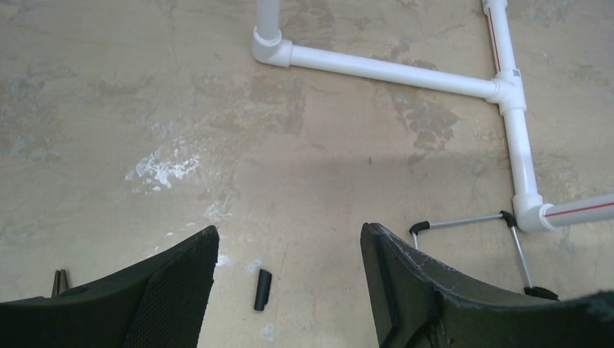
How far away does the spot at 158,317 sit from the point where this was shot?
approx. 0.088 metres
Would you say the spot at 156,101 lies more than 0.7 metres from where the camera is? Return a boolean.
false
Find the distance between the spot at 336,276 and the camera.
approx. 0.354 metres
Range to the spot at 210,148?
approx. 0.366 metres
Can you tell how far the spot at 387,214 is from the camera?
approx. 0.386 metres
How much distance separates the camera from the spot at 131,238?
approx. 0.324 metres
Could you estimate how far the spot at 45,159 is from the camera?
approx. 0.329 metres
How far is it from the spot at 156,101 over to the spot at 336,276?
approx. 0.296 metres
